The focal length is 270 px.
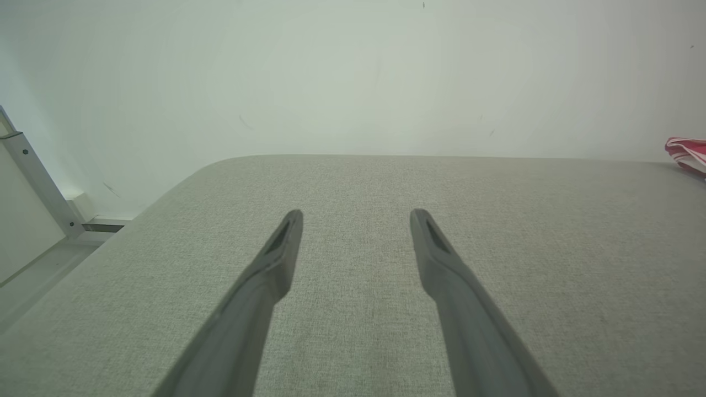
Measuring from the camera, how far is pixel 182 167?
0.716 m

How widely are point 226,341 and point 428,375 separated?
0.521 ft

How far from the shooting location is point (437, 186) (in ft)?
1.190

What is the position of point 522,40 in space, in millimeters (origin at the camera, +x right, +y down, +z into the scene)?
(344, -347, 532)

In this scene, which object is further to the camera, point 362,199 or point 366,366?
point 362,199

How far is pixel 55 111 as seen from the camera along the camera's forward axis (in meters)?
0.655

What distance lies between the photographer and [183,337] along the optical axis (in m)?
0.197

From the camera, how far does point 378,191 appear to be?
0.352 metres

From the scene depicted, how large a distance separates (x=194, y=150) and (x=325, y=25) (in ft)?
1.464

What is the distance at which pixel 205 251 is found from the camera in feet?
0.902

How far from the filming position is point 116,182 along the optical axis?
75.3cm

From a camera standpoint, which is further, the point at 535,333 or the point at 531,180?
the point at 531,180

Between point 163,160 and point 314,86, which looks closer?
point 314,86

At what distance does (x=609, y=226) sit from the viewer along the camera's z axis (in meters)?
0.284

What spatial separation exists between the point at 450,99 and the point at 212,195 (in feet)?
1.719

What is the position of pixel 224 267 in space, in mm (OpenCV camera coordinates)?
(-123, 54, 254)

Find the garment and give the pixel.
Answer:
(690, 153)

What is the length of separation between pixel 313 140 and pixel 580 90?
0.611 meters
